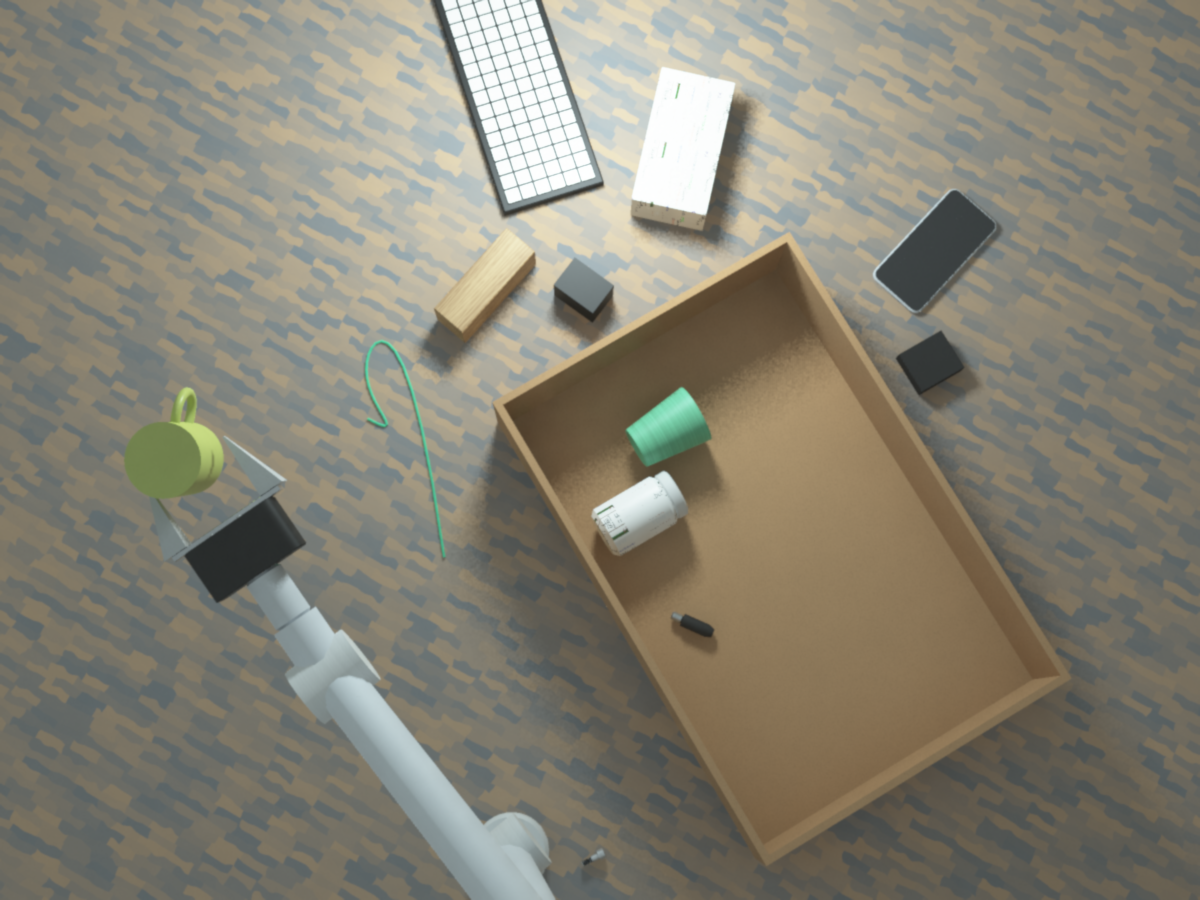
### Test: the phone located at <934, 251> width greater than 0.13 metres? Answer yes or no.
no

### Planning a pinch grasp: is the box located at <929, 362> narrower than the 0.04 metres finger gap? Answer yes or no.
no

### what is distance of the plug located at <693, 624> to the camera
About 1.97 metres.

